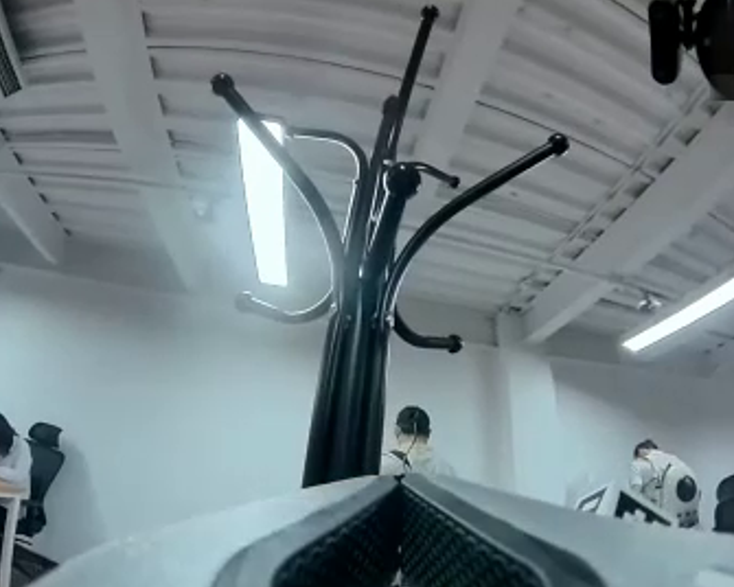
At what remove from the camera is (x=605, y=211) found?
1.998 m

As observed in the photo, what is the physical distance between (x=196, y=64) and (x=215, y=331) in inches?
82.09

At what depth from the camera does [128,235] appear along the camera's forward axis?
286.8 centimetres

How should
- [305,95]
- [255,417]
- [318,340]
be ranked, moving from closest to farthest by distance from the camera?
[305,95], [255,417], [318,340]

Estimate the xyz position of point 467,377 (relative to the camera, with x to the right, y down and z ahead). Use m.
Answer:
(0.969, 0.813, 3.018)

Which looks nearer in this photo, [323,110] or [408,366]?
[323,110]

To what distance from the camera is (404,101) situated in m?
0.385

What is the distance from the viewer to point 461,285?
300.8 centimetres

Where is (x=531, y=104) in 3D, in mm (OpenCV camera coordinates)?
(857, -1038, 1530)

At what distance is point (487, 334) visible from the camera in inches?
127.25

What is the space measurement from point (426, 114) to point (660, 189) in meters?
1.590

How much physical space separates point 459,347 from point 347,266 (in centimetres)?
15.7

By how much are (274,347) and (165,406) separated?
105.9 centimetres

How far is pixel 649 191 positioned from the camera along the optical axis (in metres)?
1.724

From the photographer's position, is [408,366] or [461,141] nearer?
[461,141]

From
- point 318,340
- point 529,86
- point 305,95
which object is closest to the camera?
point 529,86

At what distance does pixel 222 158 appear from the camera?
2083 millimetres

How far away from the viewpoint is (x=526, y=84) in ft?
4.746

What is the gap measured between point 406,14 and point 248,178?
1.050 m

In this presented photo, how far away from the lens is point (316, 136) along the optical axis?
469 millimetres

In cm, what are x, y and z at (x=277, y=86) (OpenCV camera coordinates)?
(-49.8, -112.4, 164.1)

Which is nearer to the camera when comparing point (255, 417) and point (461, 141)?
point (461, 141)

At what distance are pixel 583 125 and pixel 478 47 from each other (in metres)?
0.865
